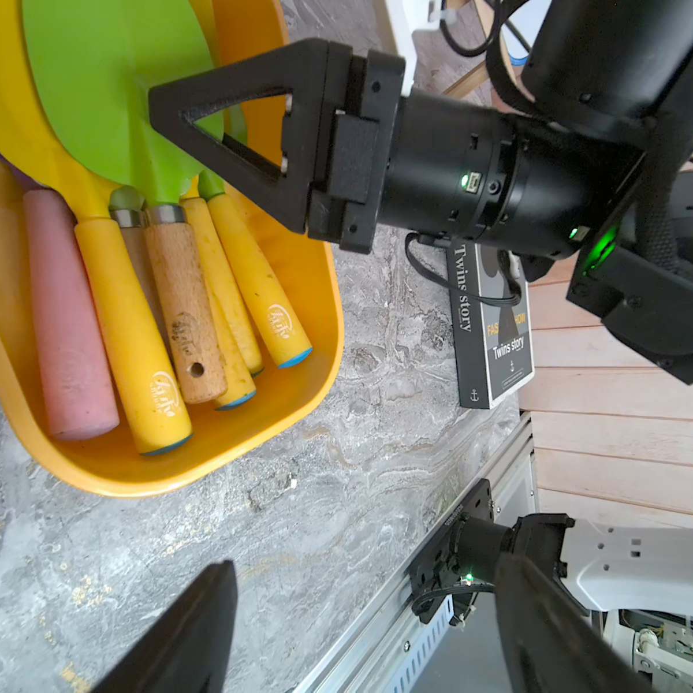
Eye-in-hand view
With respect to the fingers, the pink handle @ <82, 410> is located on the left.
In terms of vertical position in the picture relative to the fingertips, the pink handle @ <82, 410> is further up.
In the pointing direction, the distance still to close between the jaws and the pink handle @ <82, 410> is 67 millimetres.
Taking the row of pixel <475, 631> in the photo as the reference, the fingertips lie above it.
